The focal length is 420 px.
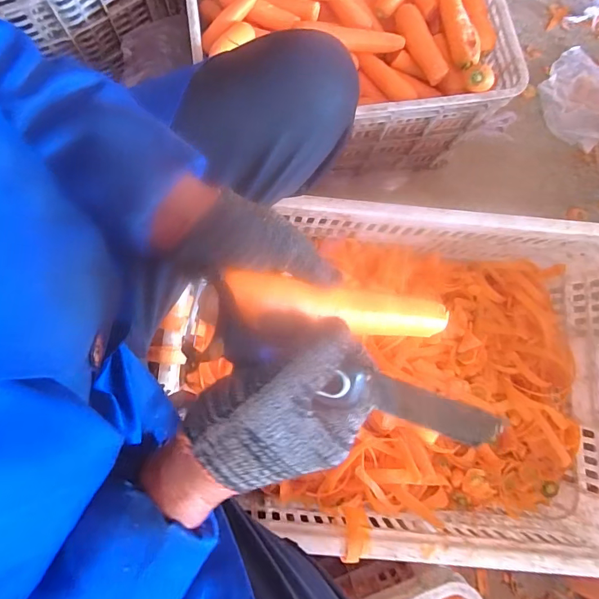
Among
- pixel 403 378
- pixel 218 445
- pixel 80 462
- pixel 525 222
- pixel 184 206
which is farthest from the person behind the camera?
pixel 403 378

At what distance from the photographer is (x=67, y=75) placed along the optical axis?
0.931ft

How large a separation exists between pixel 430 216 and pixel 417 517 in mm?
392

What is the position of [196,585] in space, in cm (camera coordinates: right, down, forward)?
(-7.9, 21.3, 34.2)

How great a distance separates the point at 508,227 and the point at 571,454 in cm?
35.7

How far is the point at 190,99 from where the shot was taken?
369mm

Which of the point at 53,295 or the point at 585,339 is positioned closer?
the point at 53,295

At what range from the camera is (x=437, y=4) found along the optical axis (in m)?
0.70

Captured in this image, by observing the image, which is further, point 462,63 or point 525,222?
point 462,63

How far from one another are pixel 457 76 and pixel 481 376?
485mm

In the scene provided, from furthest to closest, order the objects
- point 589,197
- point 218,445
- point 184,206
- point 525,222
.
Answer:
1. point 589,197
2. point 525,222
3. point 184,206
4. point 218,445

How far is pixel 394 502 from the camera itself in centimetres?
59.2

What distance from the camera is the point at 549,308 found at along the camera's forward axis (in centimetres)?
73.0

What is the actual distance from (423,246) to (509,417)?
288 millimetres

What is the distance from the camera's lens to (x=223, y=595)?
1.128ft

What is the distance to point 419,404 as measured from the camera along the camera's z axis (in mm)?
252

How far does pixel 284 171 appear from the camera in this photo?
40.6 centimetres

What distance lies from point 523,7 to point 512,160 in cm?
41.8

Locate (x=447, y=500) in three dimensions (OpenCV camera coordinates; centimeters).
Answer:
(20.8, 28.0, 65.5)

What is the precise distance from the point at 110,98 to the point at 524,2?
1.17 meters

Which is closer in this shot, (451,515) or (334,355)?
(334,355)

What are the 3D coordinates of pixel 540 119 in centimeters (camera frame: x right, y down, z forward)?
(55.2, -42.0, 97.3)

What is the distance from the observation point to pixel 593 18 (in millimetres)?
1012
